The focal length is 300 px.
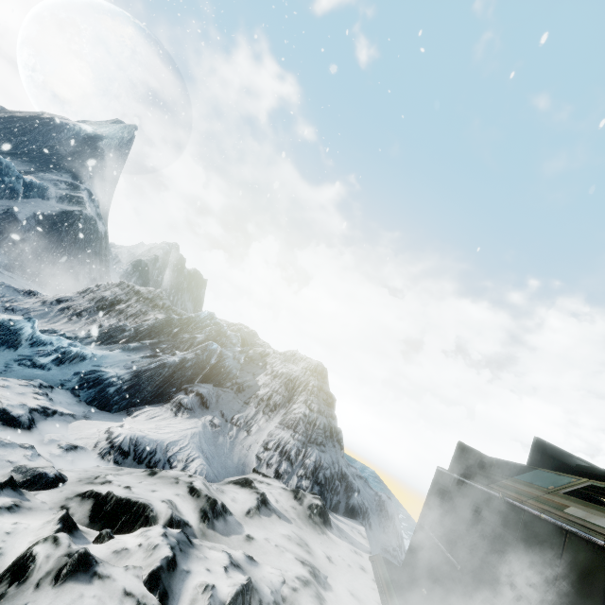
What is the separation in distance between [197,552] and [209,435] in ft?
21.5

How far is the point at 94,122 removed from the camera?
5888 cm

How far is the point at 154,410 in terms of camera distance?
420 inches

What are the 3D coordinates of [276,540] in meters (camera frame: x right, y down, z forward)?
(-0.53, 4.89, 6.22)

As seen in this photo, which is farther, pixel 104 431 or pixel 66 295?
pixel 66 295

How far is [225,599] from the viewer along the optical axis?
3.56 m

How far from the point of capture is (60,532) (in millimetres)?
3479

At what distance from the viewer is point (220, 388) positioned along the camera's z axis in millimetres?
13375

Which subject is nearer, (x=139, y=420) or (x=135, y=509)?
(x=135, y=509)

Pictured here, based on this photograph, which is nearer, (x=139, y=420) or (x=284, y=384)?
(x=139, y=420)

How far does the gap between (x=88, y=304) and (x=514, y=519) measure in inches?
837

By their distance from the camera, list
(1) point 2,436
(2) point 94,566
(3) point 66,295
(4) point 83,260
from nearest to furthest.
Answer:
1. (2) point 94,566
2. (1) point 2,436
3. (3) point 66,295
4. (4) point 83,260

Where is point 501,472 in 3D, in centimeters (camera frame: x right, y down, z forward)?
(461, 393, 701)

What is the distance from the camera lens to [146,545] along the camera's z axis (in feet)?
12.8

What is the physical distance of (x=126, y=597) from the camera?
3.21 metres

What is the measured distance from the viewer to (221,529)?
5699mm

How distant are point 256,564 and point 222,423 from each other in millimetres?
6773

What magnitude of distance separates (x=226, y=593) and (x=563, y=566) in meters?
4.04

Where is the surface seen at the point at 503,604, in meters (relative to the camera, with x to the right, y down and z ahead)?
(2.79, 4.20, 4.20)

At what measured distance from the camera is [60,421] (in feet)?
26.4

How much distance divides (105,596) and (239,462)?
7565mm

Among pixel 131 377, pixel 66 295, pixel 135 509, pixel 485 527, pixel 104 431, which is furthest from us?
pixel 66 295

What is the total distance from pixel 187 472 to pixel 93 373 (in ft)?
19.8
